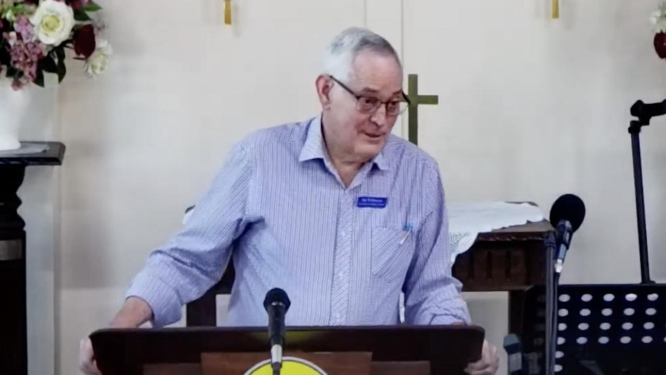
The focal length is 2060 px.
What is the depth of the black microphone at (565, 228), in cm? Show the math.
Edge pixels: (583, 201), (554, 267)
True span parallel to the image plane ≈ 14.6 cm
Span in the image = √((583 − 554)² + (267 − 201)²) = 72 px
Depth = focal length × true span ÷ span in the image = 2060 × 14.6 ÷ 72 = 417.7 cm
